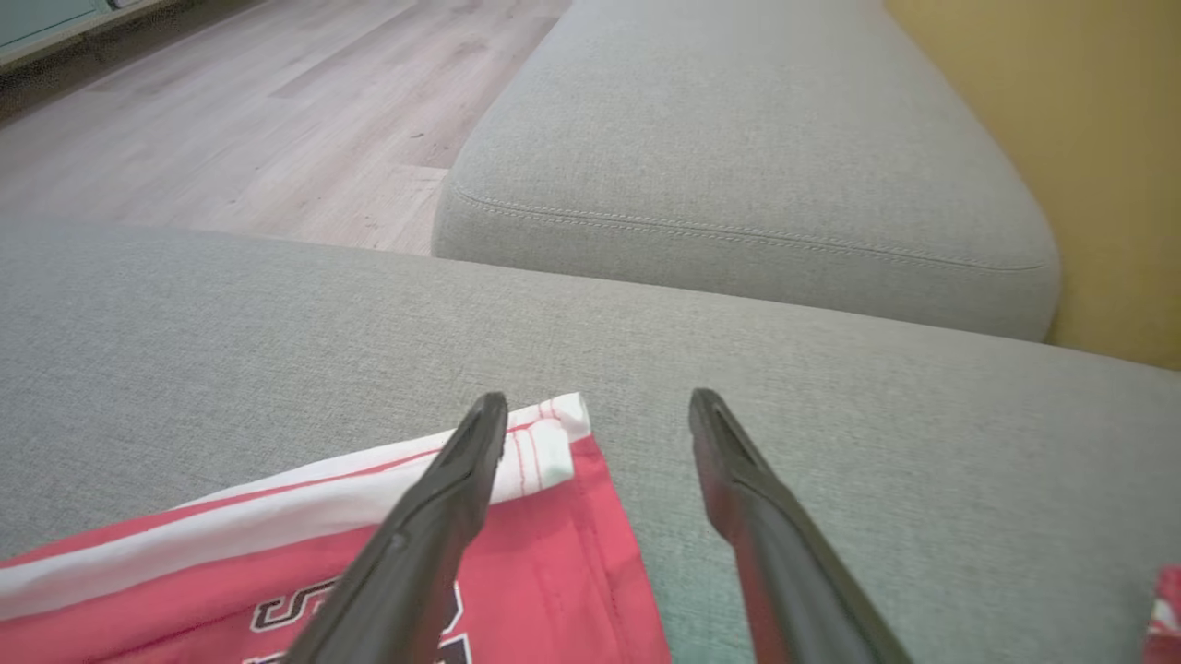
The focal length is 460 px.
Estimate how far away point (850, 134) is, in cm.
39.5
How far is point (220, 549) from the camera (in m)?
0.129
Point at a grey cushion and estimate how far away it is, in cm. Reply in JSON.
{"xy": [732, 148], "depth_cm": 38.0}
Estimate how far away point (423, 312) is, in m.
0.237
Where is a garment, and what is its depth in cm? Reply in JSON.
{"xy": [195, 584], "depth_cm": 12.4}
